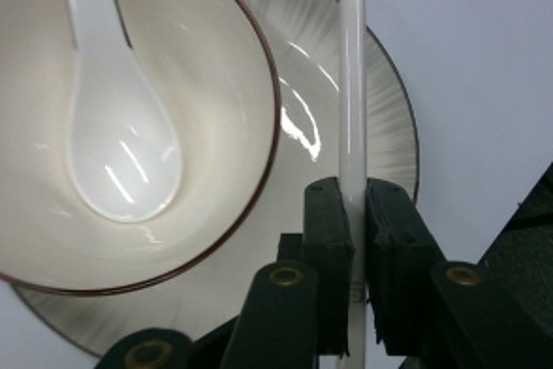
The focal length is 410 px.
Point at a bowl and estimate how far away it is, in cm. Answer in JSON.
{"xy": [2, 209], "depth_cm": 13.9}
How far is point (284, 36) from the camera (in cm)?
19.5
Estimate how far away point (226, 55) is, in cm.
16.0
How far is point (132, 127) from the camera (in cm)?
16.2
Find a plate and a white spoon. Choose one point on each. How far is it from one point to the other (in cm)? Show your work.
Plate: at (187, 305), depth ≈ 18.3 cm
White spoon: at (125, 155), depth ≈ 16.4 cm
Gap across the image ≈ 6.9 cm
Depth gap = 18.3 − 16.4 = 1.9 cm
Distance = √(gap across the image² + depth gap²) = √(6.9² + 1.9²) = 7.2 cm
